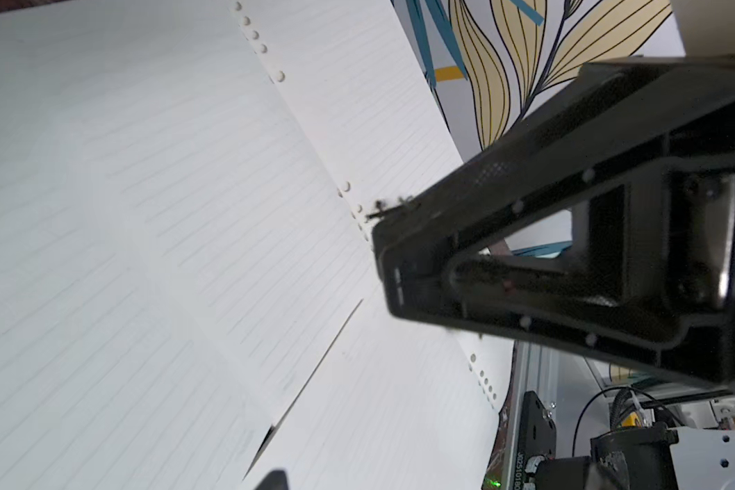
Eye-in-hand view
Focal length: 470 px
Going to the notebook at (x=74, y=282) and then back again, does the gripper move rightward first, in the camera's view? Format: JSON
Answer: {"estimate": "no"}
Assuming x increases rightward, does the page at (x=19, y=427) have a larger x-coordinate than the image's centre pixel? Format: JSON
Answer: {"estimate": "no"}
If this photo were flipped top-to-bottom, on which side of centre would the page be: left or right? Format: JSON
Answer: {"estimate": "left"}
